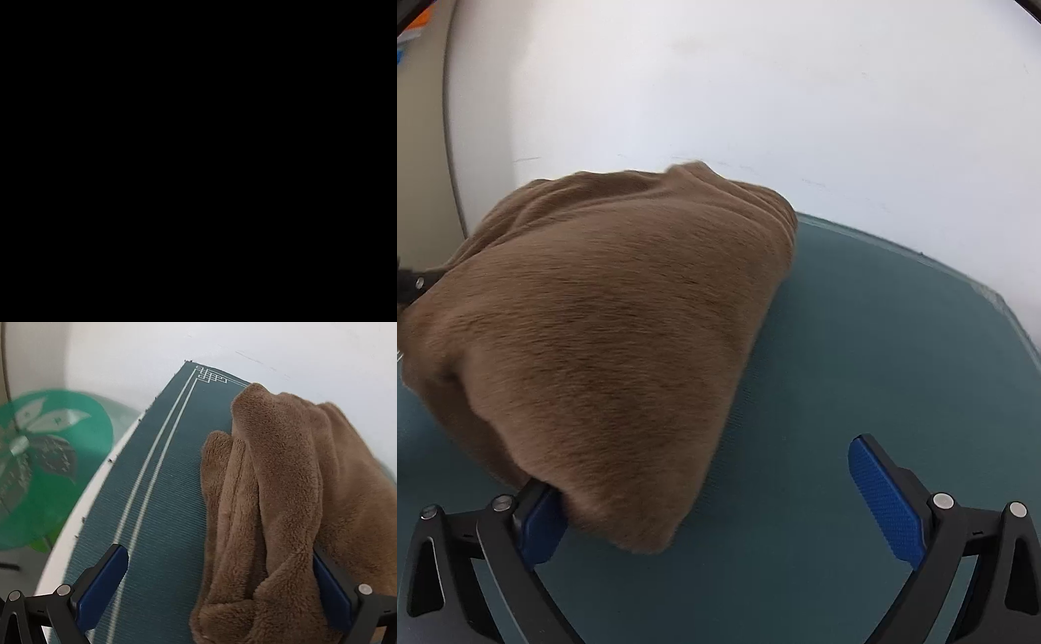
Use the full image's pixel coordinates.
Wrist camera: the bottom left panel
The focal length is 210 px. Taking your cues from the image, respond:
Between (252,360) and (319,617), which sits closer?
(319,617)

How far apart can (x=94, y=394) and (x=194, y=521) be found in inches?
20.76

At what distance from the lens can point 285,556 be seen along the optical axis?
0.083m

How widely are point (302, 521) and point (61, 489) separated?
374 mm

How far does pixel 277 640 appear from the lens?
0.065 meters

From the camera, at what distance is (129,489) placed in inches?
6.37

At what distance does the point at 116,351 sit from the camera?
411 mm

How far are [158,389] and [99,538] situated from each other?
1.526 feet

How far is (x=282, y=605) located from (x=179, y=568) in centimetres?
8.1

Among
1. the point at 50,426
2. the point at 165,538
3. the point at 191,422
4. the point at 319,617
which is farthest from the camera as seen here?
the point at 50,426

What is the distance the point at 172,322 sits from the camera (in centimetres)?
36.1

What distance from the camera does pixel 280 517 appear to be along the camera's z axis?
3.62 inches

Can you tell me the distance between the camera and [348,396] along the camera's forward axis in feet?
1.418

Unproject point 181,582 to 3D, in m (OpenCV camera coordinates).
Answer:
(-0.012, 0.067, 0.130)

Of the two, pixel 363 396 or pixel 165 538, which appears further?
pixel 363 396

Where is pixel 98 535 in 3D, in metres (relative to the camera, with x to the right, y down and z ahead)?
(-0.070, 0.036, 0.129)

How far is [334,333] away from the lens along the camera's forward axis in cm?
31.4
